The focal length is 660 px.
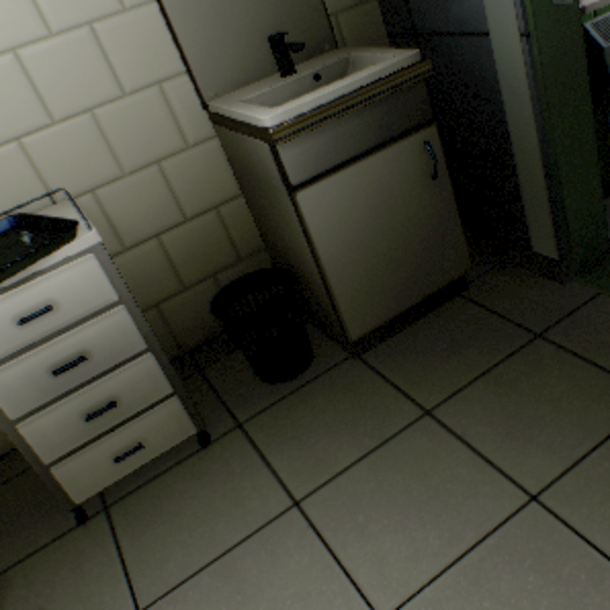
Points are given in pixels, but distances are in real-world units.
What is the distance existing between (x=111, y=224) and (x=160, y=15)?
757mm

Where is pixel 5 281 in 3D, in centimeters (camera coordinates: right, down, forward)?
(-80, -7, 193)

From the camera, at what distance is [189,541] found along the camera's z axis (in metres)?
2.05

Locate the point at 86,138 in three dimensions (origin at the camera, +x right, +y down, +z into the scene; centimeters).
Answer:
(-73, -58, 239)

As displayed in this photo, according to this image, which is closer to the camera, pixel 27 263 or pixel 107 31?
pixel 27 263

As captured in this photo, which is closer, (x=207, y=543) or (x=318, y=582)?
(x=318, y=582)

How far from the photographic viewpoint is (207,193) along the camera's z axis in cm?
262

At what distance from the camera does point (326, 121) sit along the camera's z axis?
203cm

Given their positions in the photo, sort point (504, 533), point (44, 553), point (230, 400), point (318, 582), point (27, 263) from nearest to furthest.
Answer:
1. point (504, 533)
2. point (318, 582)
3. point (27, 263)
4. point (44, 553)
5. point (230, 400)

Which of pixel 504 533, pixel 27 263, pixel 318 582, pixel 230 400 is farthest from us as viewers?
pixel 230 400

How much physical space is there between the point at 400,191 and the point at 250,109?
0.58 metres

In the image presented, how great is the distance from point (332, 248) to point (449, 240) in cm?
50

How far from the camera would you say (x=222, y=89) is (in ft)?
8.19

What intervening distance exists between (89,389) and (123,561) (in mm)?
525

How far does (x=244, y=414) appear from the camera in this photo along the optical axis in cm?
248

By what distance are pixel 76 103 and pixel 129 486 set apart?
1.32 m

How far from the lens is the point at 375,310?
2419 millimetres

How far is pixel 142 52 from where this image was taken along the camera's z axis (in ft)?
7.74

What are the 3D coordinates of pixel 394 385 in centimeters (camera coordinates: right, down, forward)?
(33, 28, 230)

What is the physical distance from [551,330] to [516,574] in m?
0.96

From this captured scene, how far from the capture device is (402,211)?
7.62 ft

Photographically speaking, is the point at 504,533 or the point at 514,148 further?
the point at 514,148

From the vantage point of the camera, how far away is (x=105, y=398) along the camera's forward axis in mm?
2158
